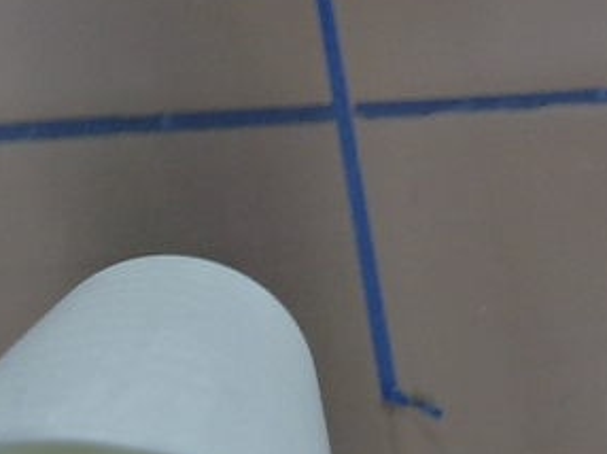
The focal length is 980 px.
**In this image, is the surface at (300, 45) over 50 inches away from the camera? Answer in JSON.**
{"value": false}

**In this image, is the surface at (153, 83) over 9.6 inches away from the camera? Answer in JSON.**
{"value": true}

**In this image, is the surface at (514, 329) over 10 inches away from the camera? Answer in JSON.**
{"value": true}

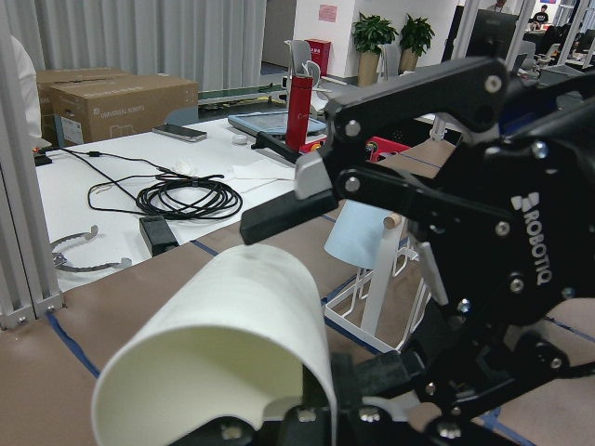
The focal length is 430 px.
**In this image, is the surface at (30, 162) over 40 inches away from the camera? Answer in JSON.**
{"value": false}

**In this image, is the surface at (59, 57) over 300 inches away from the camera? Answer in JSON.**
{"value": false}

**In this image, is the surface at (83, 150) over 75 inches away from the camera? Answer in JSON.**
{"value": false}

